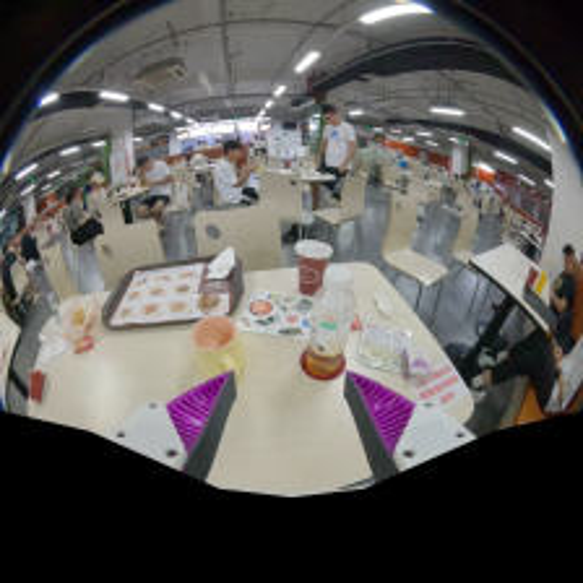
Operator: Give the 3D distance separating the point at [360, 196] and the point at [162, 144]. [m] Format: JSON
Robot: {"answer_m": 7.256}
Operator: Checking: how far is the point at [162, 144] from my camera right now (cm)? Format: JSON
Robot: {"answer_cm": 543.0}
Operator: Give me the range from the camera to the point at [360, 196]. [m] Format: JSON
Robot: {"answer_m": 1.965}
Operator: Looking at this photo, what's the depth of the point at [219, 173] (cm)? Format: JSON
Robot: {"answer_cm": 218.5}
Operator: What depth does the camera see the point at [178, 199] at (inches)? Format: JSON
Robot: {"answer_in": 96.0}
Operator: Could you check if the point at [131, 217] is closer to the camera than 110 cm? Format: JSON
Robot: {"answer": false}
